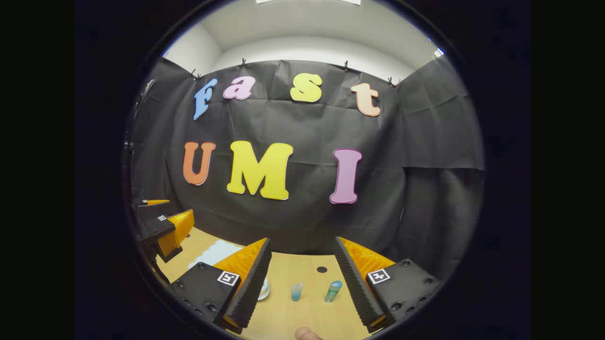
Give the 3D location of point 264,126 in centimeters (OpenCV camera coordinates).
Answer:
(-21.0, -28.5, 83.5)

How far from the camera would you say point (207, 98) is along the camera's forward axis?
0.878 metres

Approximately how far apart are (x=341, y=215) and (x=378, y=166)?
40.0cm

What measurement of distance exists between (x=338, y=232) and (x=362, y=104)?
914 millimetres

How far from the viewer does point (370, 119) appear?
0.857m

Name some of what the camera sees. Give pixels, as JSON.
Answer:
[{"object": "suitcase", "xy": [212, 253]}, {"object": "pale jar", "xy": [264, 289]}, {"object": "small blue bottle", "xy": [297, 292]}, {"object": "counter", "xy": [284, 312]}, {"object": "teal bottle", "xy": [333, 291]}]

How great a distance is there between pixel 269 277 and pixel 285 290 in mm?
122

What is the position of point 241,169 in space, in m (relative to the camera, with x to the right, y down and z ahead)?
(-0.338, -0.011, 0.817)

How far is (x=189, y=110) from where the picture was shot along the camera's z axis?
0.891 metres

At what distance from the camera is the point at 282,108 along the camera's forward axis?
84.2 cm

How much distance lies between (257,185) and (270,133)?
336 millimetres

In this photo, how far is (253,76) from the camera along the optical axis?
849mm

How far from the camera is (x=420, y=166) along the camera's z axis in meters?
0.768

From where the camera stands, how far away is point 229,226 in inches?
32.72

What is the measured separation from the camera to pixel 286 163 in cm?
82.5

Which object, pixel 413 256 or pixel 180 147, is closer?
pixel 413 256
